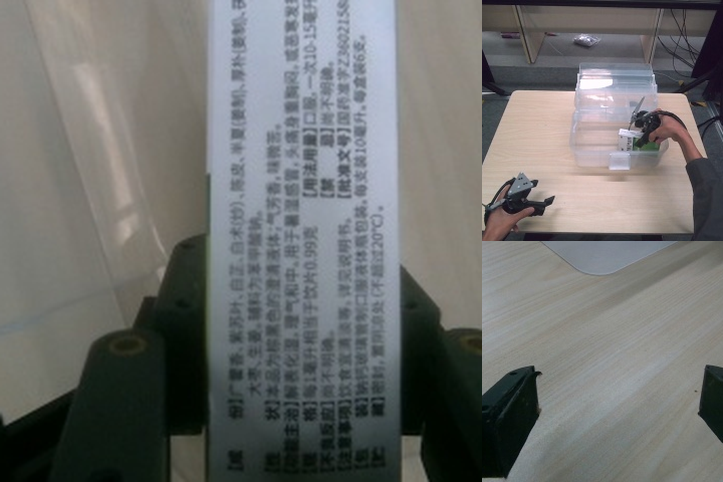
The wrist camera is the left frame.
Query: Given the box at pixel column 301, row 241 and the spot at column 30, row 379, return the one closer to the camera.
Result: the box at pixel column 301, row 241
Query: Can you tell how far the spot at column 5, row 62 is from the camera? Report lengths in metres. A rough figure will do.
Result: 0.16 metres
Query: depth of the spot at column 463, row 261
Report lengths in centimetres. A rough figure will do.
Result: 17 centimetres
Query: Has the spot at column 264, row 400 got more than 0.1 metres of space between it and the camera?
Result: no
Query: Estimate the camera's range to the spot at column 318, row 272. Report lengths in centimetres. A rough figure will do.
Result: 7 centimetres
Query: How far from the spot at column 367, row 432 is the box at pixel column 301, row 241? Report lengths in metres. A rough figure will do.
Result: 0.03 metres
